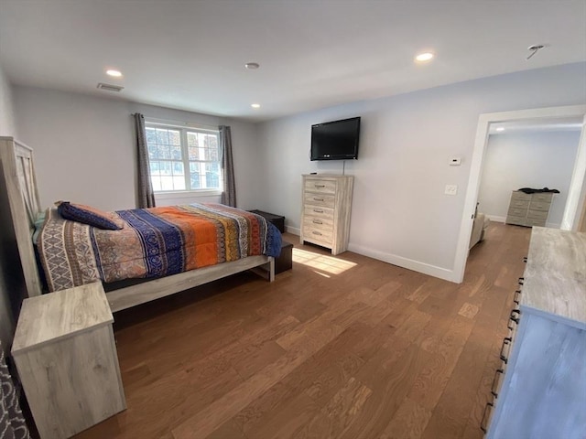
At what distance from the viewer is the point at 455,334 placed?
2080mm

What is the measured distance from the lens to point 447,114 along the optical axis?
9.55ft

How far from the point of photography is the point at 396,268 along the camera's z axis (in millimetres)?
3459

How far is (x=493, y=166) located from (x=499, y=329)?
21.3 ft

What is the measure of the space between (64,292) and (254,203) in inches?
177

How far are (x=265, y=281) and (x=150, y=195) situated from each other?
2.72 meters

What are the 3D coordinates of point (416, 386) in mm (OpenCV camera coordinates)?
(810, 1100, 1579)

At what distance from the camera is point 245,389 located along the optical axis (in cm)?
153

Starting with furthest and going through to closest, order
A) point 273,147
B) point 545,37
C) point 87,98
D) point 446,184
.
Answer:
point 273,147 → point 87,98 → point 446,184 → point 545,37

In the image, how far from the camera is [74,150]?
141 inches

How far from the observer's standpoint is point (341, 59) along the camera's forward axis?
2.25 meters

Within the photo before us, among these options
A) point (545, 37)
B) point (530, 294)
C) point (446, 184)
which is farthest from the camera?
point (446, 184)

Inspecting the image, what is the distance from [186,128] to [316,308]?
4161mm

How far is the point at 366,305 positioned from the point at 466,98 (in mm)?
2604

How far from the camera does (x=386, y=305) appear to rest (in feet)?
8.21

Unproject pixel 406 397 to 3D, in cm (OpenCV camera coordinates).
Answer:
(71, 111, 150)

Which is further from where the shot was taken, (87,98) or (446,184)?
(87,98)

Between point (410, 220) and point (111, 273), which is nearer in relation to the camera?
point (111, 273)

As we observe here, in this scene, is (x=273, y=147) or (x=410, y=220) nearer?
(x=410, y=220)

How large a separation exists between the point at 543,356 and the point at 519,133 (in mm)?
7986

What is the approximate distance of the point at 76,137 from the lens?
3.56 m

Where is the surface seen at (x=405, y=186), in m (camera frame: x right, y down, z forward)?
(1.58, -0.47, 3.38)

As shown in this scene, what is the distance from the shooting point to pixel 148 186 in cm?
415
